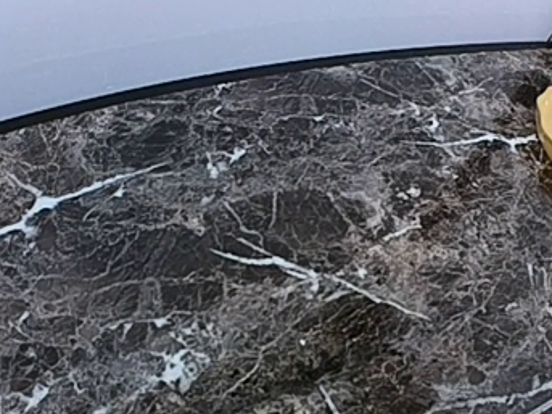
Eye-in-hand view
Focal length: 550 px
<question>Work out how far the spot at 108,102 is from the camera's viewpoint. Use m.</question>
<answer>0.467 m</answer>
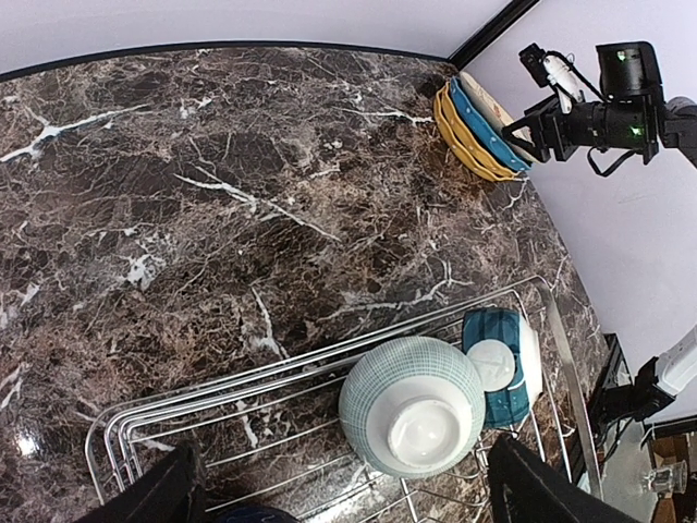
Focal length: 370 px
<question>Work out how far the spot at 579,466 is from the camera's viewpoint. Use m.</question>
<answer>0.455 m</answer>
